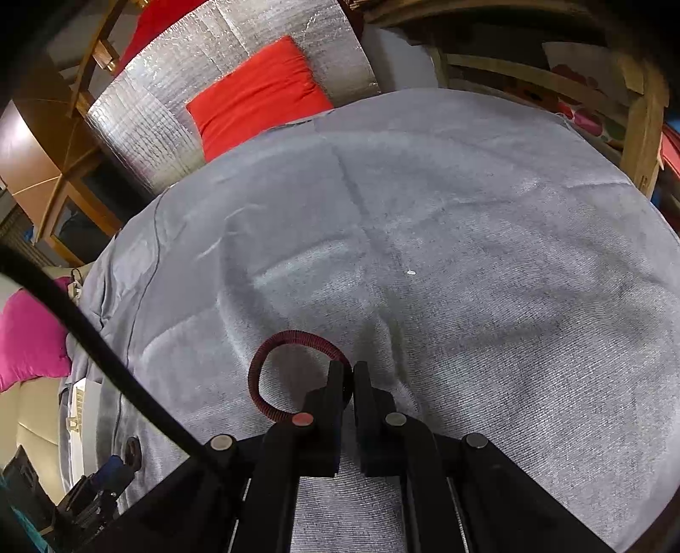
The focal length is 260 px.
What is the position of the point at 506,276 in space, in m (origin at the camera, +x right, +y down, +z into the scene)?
(0.105, -0.015, 0.145)

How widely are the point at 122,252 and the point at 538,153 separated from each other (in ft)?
2.804

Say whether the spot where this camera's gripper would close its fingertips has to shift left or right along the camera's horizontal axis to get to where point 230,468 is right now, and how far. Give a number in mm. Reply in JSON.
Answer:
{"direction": "left", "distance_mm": 33}

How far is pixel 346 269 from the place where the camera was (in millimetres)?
201

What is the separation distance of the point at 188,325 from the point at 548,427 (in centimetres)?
32.3

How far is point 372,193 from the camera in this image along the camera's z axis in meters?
0.240

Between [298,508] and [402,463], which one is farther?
[298,508]

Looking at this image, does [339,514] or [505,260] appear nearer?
[339,514]

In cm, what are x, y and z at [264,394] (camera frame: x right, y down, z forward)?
(-5.3, 6.3, 15.9)

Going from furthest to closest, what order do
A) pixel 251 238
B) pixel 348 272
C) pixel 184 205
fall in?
pixel 184 205 > pixel 251 238 > pixel 348 272

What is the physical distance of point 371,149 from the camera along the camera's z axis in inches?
11.20

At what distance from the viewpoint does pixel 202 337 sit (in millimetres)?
229

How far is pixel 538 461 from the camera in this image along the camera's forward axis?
3.11 inches

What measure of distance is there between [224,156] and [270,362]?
61.6 cm

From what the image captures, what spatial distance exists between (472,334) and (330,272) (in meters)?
0.116

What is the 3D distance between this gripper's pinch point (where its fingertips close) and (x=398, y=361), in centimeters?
3.3

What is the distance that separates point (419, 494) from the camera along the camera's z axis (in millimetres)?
48

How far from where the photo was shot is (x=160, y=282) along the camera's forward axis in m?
0.371

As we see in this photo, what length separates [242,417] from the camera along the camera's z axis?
0.165 m

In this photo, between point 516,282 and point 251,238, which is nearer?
point 516,282

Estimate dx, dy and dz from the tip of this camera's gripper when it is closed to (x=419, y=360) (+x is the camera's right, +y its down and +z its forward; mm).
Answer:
(41, -2, 11)

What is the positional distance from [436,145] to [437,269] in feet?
0.549

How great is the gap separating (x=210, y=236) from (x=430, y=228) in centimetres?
31.6

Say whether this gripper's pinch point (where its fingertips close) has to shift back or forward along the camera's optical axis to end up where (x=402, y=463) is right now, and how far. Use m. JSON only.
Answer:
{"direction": "back", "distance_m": 0.066}

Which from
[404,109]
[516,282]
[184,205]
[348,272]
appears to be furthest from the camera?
[184,205]

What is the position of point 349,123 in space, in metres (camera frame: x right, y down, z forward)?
(0.009, -0.292, 0.362)

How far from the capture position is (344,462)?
0.391ft
